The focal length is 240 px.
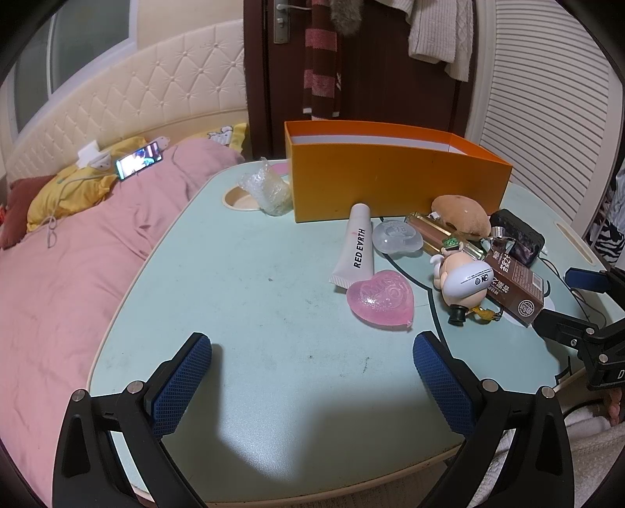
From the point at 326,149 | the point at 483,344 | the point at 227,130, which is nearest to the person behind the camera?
the point at 483,344

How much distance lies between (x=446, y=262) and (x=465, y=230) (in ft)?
0.173

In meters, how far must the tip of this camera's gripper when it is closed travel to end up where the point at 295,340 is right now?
0.015

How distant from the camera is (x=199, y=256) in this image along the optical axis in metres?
0.169

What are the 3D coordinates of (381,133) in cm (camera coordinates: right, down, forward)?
(8.7, -16.5, 26.2)

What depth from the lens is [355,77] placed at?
0.570 metres

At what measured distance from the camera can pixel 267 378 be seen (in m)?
0.102

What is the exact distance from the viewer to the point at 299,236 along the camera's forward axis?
0.184 meters

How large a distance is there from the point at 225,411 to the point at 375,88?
842 mm

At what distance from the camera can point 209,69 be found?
20.48 inches

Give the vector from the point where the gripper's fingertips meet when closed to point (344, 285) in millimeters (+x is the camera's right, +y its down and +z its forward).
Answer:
(18, -23, 2)

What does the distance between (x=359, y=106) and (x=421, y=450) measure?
0.828 metres

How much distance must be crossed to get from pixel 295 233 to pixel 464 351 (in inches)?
5.71

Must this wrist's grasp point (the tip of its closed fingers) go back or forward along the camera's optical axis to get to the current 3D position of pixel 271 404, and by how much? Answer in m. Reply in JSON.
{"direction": "back", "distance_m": 0.037}

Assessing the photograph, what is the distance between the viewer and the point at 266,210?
20.9cm

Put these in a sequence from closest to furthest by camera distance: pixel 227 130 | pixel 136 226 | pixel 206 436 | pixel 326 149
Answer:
pixel 206 436 < pixel 326 149 < pixel 136 226 < pixel 227 130

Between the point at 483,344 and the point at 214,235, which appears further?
the point at 214,235

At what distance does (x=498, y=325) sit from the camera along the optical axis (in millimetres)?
117

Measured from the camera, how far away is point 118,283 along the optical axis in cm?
25.7

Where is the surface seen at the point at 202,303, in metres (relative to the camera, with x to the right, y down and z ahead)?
(-0.068, 0.023, 0.136)

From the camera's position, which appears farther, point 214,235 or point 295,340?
point 214,235

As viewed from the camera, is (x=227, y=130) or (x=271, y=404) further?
(x=227, y=130)

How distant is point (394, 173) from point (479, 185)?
0.339 ft

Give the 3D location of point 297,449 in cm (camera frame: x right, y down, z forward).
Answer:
(-0.6, 7.6, 7.7)

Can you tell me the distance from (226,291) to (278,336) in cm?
4.8

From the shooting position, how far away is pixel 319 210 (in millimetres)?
192

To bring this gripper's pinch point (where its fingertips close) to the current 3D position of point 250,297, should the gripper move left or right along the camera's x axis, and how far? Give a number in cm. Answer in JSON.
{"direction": "left", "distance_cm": 3.7}
